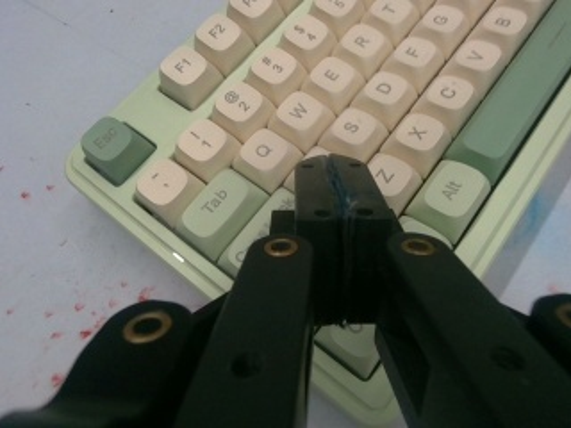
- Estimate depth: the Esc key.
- 0.129 m.
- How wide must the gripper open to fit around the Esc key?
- 0.020 m.
